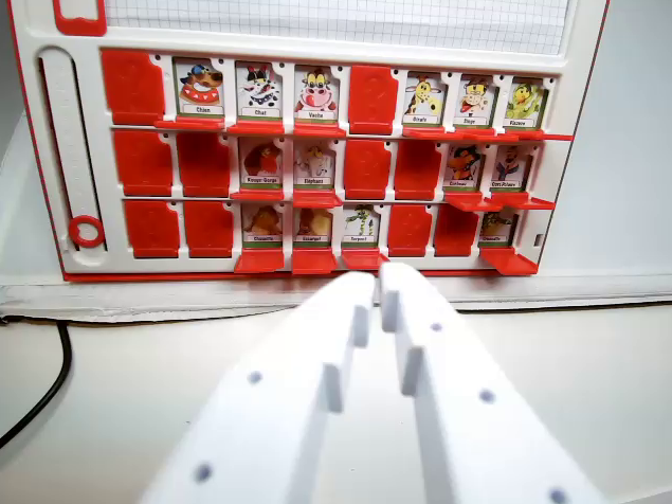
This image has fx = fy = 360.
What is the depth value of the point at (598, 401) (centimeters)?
The depth of the point at (598, 401) is 25.7 cm.
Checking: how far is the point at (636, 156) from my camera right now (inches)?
From where the picture was taken, the point at (636, 156) is about 12.7 in away.
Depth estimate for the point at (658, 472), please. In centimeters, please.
Seen from the camera, the point at (658, 472) lies at a depth of 24.1 cm.
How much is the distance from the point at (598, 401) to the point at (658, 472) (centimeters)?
A string stretched from the point at (598, 401) to the point at (658, 472) would measure 5.7 cm.
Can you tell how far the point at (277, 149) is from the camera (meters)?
The point at (277, 149) lies at roughly 0.219 m from the camera.
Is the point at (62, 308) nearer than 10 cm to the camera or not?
no
